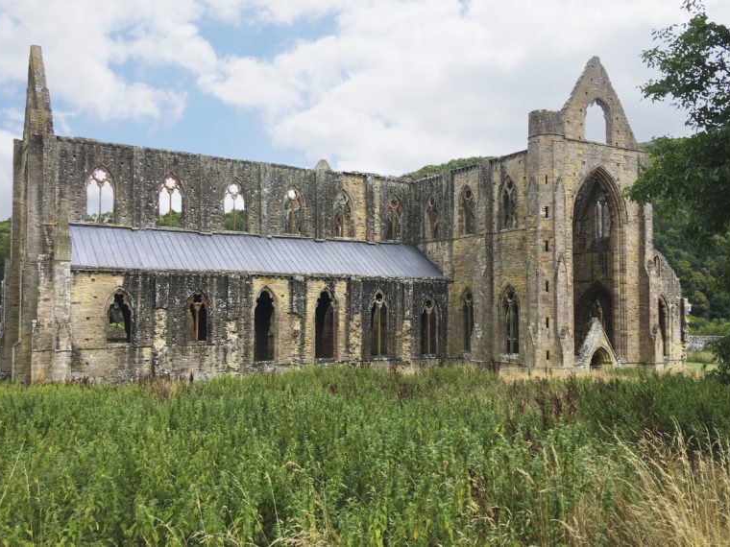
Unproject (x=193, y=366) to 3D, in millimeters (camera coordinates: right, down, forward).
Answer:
(-6417, 3469, 24891)

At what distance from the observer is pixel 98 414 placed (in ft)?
36.0

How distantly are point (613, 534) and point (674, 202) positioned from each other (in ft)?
25.0

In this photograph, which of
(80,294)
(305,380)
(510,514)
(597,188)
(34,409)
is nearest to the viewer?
(510,514)

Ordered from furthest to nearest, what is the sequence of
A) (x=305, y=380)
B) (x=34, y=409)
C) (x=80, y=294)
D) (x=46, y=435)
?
(x=80, y=294)
(x=305, y=380)
(x=34, y=409)
(x=46, y=435)

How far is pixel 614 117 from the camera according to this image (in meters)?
29.0

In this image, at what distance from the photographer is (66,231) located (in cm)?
2331

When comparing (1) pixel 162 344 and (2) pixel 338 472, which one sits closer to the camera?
(2) pixel 338 472

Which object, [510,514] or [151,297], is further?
[151,297]

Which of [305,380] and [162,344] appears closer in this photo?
[305,380]

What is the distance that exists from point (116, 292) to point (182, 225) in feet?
18.9

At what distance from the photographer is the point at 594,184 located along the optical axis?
3073cm

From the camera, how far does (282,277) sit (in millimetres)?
27391

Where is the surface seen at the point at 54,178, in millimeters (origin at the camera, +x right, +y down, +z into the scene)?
(-11790, -3626, 25234)

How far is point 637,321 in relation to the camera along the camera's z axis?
28281 millimetres

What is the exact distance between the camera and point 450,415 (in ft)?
36.5

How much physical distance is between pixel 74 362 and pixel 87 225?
6105 mm

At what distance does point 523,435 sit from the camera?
8570 millimetres

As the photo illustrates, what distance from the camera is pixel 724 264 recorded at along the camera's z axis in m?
12.6

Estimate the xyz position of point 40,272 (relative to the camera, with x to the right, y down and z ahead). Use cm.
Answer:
(-1109, -5, 2275)

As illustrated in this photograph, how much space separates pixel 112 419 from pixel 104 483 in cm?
381

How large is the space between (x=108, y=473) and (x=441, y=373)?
14.5 m

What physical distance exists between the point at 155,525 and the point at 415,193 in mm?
29547
